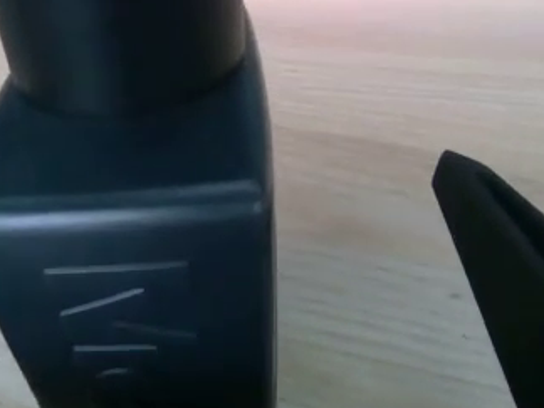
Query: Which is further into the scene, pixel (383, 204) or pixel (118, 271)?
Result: I think pixel (383, 204).
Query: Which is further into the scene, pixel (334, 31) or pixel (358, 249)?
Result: I think pixel (334, 31).
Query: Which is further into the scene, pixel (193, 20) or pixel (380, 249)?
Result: I think pixel (380, 249).
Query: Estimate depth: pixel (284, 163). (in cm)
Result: 22.2 centimetres, roughly.
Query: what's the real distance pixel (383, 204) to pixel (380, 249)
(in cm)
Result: The distance is about 2.3 centimetres.
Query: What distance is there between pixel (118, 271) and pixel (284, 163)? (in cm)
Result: I'd say 16.7 centimetres.
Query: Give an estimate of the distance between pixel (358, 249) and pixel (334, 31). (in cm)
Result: Estimated: 16.7 centimetres.
